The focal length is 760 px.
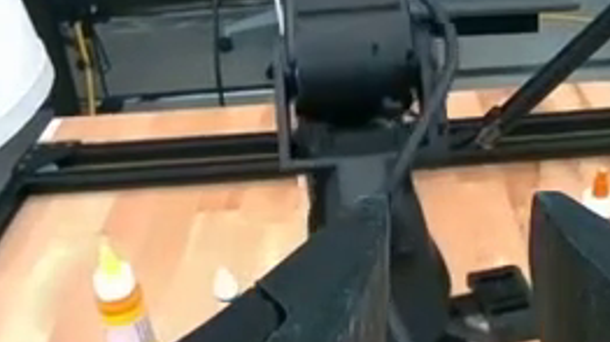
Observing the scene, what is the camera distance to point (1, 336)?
0.708 meters

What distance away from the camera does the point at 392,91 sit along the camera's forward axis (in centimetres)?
37.6

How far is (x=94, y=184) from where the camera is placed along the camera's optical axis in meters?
0.902

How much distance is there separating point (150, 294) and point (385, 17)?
440 mm

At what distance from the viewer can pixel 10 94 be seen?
1.376ft

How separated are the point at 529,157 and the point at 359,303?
0.819m

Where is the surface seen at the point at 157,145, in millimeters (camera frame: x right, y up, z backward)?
(-176, 33, -949)

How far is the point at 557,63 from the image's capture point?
826mm

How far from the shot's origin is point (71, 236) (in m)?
0.826

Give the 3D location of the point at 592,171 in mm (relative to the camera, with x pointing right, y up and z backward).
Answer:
(326, -1, -825)

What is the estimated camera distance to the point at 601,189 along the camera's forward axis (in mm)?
616

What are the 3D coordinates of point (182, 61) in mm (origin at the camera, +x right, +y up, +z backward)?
(-478, 443, -3076)

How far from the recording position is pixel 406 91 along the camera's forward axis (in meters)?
0.378

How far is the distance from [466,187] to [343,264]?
0.763m

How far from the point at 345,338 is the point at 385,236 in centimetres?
3.3

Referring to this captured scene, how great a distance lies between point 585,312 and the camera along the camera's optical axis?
3.22 inches

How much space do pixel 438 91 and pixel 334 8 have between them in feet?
0.230

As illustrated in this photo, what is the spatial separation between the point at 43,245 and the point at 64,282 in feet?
0.251
